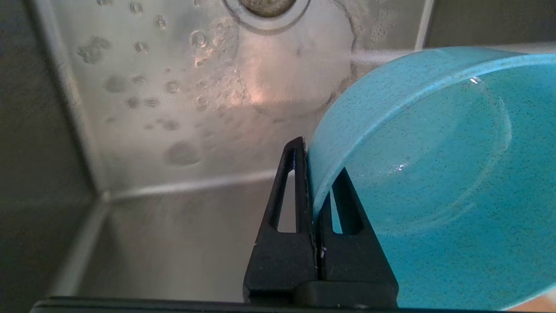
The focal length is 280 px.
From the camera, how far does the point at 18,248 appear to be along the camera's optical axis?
0.709 ft

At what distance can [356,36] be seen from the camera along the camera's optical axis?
39.2 cm

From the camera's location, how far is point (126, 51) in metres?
0.31

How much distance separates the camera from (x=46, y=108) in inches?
10.88

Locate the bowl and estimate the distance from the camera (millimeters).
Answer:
(434, 174), 152 millimeters

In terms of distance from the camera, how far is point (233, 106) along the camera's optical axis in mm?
378

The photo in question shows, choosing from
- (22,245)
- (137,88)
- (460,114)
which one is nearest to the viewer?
(460,114)

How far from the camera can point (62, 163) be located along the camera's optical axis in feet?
0.97

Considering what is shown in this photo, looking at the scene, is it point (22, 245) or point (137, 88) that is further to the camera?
point (137, 88)

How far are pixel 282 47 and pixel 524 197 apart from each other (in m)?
0.31

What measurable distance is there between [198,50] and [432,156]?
285 mm

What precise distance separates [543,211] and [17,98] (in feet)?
1.19

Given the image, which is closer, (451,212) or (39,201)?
(451,212)

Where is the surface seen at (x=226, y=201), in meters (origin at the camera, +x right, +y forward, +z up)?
(-0.076, 0.405, -0.060)

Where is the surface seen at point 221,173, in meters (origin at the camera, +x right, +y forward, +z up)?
(-0.086, 0.413, -0.021)

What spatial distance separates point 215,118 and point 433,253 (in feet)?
0.99

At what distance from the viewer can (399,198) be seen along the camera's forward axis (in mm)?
157

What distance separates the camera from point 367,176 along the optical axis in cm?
15.4
